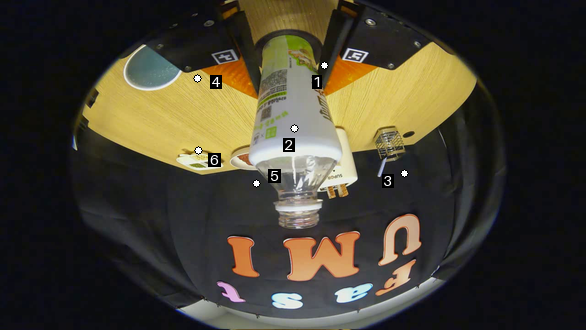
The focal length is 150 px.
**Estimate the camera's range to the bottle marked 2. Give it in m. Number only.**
0.078

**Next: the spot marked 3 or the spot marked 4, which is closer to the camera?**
spot marked 4

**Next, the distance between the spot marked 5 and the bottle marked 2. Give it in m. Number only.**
0.671

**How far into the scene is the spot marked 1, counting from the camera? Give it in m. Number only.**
0.092

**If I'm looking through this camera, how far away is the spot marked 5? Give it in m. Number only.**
0.711

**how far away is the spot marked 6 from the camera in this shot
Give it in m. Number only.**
0.406

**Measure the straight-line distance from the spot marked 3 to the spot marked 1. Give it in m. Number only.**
0.783

